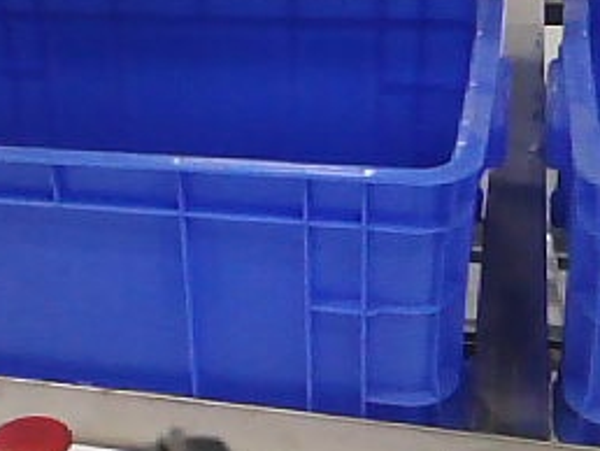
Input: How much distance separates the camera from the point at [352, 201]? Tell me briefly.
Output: Close to 562 mm.
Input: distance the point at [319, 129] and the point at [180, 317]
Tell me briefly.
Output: About 300 mm apart.
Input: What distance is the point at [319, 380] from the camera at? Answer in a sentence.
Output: It's 624 mm away.
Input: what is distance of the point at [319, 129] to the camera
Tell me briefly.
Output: Somewhere near 881 mm.
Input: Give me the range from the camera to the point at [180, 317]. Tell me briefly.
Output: Somewhere near 619 mm.
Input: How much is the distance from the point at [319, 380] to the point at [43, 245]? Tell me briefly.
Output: Roughly 166 mm.
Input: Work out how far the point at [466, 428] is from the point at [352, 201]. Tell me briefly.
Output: Close to 142 mm.
